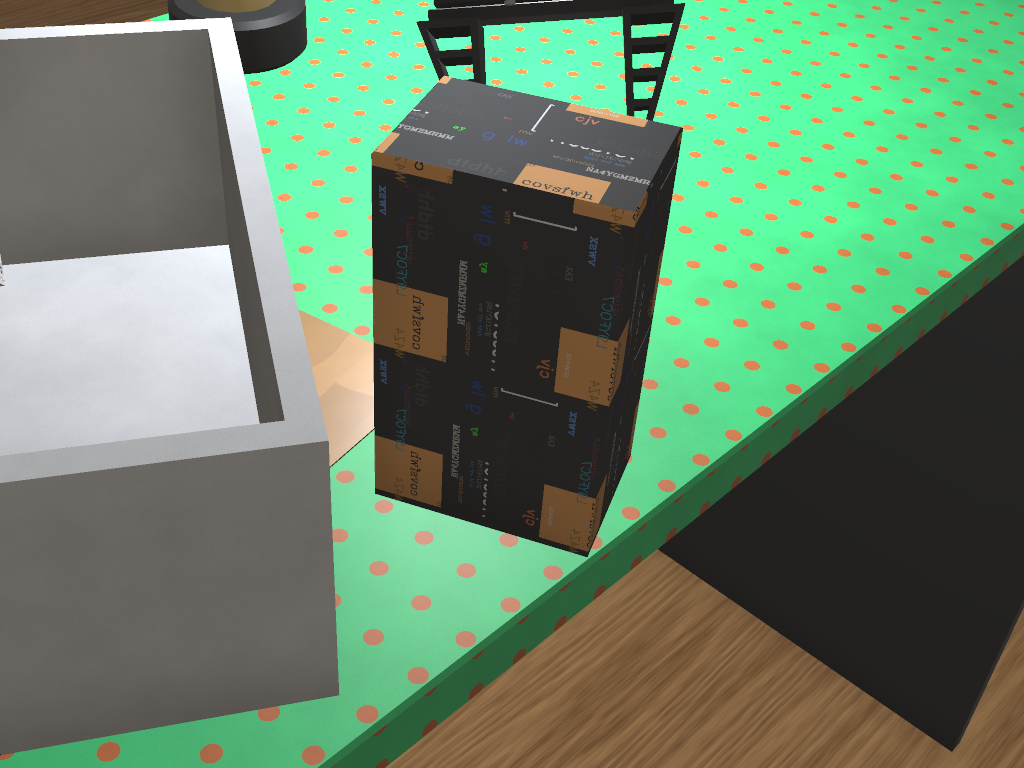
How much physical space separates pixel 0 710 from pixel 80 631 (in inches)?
1.69

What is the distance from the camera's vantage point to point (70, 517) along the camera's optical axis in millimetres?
365

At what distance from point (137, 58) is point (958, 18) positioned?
2.093ft

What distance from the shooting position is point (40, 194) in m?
0.612

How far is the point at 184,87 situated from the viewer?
23.50 inches

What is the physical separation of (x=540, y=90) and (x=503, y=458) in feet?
1.302

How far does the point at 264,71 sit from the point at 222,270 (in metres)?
0.228

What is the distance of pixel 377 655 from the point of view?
1.516ft

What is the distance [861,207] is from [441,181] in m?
0.381

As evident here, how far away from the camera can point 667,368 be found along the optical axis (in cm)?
60.3

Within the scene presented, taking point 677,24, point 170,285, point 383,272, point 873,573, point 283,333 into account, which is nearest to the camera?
point 283,333

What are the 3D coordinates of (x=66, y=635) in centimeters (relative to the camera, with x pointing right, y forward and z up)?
(-13.8, 39.4, -7.8)

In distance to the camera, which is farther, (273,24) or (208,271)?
(273,24)

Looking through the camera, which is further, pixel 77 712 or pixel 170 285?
pixel 170 285

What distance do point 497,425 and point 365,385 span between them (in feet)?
0.386

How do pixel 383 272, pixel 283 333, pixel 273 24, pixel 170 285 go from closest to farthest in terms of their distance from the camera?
pixel 283 333, pixel 383 272, pixel 170 285, pixel 273 24

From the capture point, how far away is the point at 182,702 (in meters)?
0.428

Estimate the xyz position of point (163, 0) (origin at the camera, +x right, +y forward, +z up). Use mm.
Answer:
(-845, 3093, 930)

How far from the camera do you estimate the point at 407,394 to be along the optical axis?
1.592 feet

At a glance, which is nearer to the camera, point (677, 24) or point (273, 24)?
point (677, 24)

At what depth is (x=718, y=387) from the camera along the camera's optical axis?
594 mm

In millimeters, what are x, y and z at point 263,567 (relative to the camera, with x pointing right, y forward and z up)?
(-77, 398, -57)

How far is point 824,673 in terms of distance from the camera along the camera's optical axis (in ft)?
5.321
